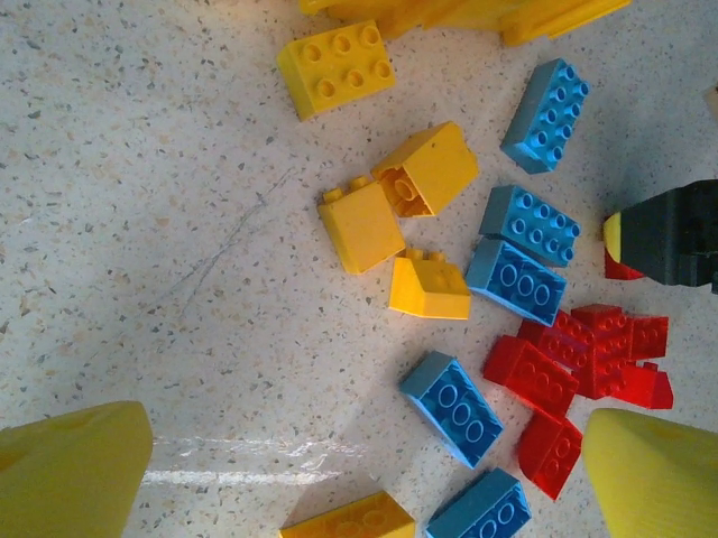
Straight-line from the fingertips, is the blue brick at [440, 387] further than 8 cm away? Return a boolean.
Answer: true
Of the yellow brick at [360, 221] and the yellow lego at [340, 66], which is closer to the fingertips on the gripper?
Answer: the yellow brick
